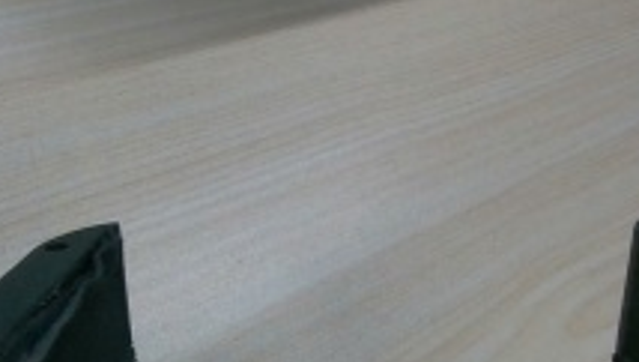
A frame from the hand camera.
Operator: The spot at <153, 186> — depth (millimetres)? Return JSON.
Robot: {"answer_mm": 157}
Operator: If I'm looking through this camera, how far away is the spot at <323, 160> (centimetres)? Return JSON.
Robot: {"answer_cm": 17.9}
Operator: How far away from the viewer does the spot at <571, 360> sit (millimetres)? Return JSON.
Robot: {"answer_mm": 171}
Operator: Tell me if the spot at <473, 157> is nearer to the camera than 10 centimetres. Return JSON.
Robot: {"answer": false}
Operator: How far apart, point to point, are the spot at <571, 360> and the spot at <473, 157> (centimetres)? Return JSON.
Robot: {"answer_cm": 6.6}
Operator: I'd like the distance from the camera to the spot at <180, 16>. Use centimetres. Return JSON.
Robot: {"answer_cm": 19.0}
